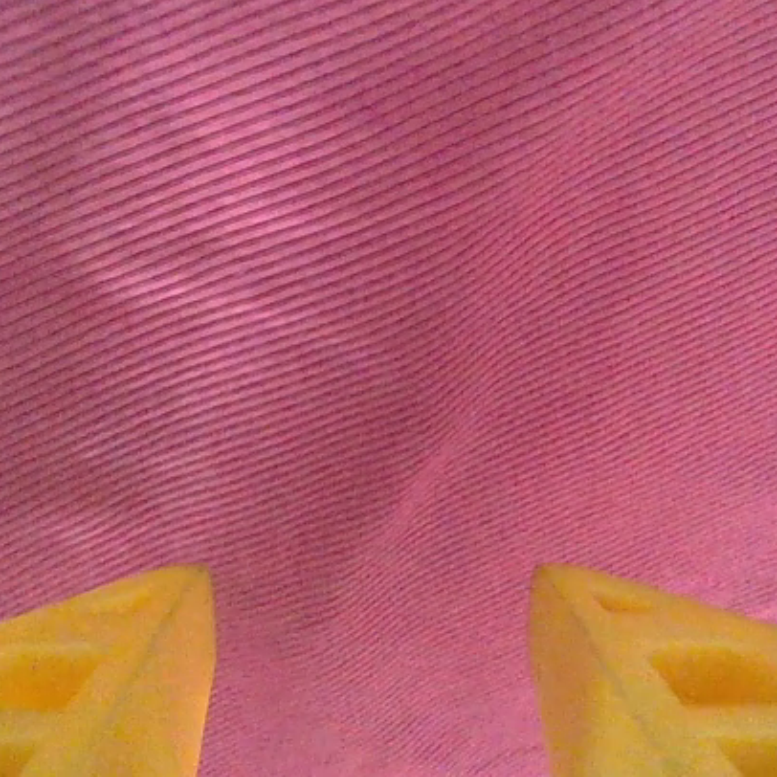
Question: How far forward, along the gripper's axis, is the ribbed red fabric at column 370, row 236 from the tips of the jaws? Answer in meters. Return JSON.
Answer: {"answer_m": 0.02}

